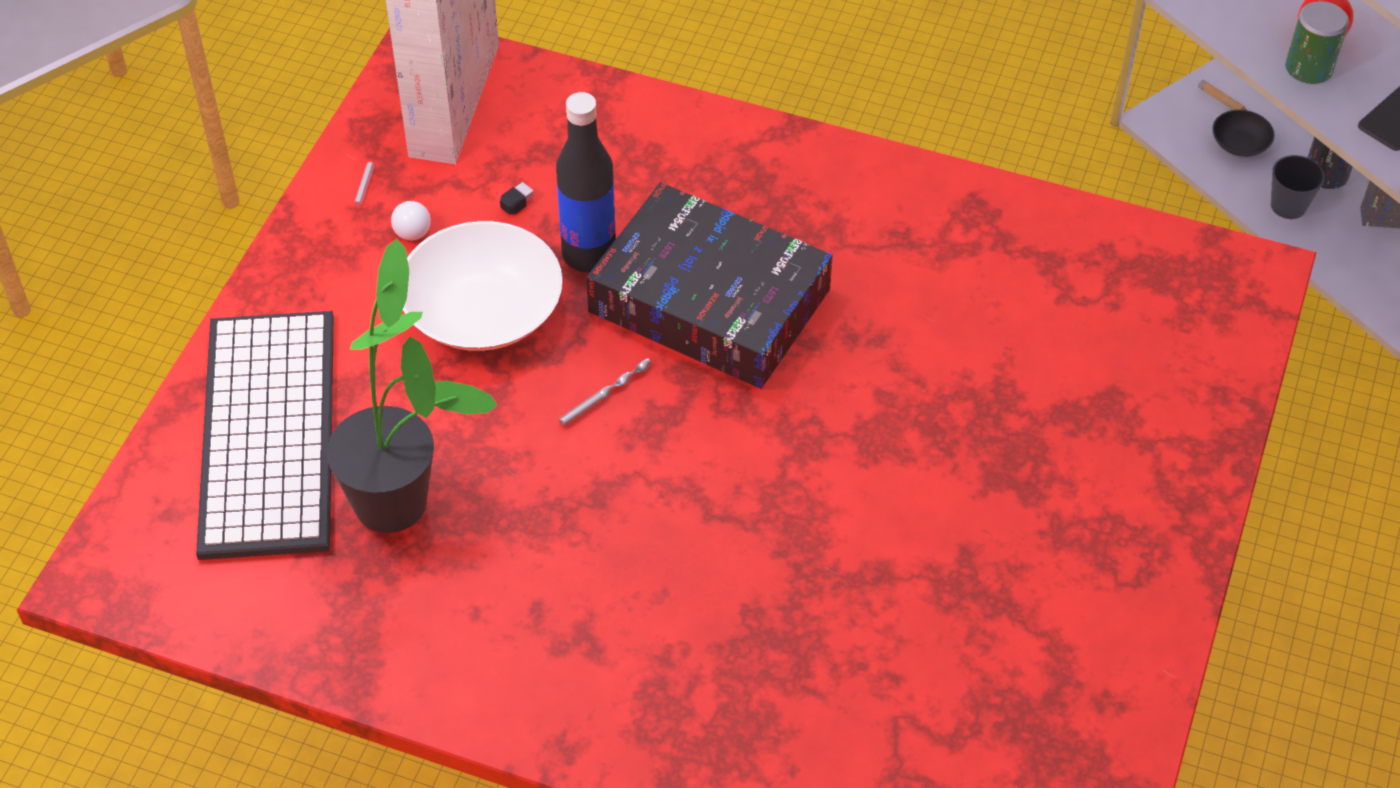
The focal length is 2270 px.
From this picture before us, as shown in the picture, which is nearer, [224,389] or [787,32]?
[224,389]

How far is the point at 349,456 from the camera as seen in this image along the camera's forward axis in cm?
221.2

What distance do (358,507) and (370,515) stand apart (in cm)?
1.5

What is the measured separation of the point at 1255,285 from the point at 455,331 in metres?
0.866

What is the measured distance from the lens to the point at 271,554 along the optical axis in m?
2.251

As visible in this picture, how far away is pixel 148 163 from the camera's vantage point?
3791 millimetres

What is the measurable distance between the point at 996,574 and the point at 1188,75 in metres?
1.891

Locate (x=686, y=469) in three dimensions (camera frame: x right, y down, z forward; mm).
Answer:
(-14, 77, 2319)

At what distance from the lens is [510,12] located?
401.2 centimetres

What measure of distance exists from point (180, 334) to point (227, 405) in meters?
1.270

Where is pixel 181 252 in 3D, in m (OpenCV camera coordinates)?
(-0.838, -0.229, 3.673)

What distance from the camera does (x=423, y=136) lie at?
2.546 metres

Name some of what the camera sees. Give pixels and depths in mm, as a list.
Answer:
- bowl (482, 285): 2460 mm
- bottle (584, 188): 2370 mm

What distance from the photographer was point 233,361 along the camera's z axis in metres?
2.384

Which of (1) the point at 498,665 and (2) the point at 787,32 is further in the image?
(2) the point at 787,32

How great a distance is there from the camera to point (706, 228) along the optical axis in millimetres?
2437

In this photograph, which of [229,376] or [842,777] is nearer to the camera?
[842,777]

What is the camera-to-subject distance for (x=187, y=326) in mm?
3581
